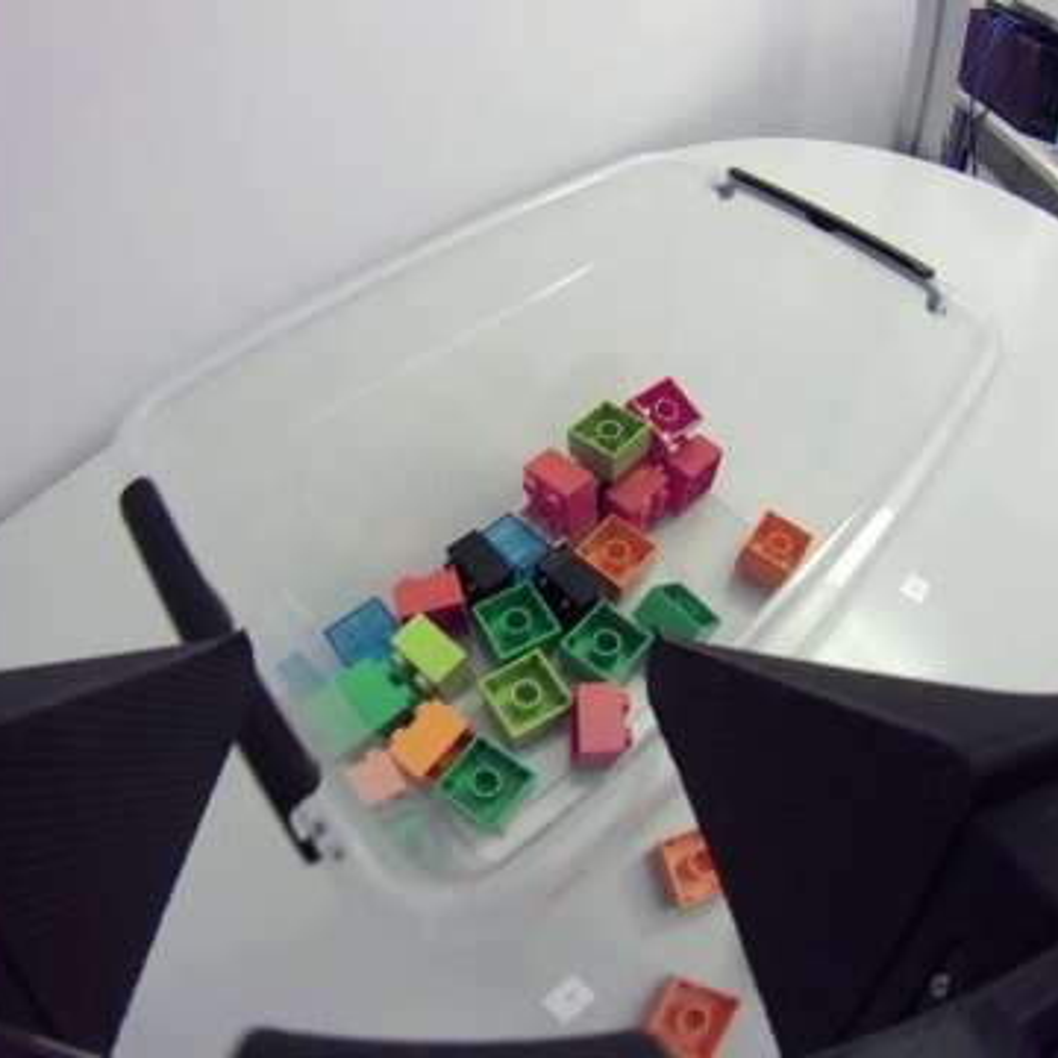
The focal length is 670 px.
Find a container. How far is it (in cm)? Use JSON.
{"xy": [336, 451], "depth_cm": 25.8}
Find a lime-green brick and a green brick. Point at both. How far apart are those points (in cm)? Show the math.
Lime-green brick: pixel (427, 656), depth ~ 28.7 cm
Green brick: pixel (486, 783), depth ~ 26.8 cm
Offset in the image plane ~ 5.9 cm
Depth offset = 28.7 - 26.8 = 1.9 cm
Distance = sqrt(offset in the image plane**2 + depth offset**2) = sqrt(5.9**2 + 1.9**2) = 6.2 cm
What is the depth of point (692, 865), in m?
0.227
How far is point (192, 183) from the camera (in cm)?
40.0
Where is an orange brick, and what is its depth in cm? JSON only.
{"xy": [683, 853], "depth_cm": 23.3}
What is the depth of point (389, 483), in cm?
28.7
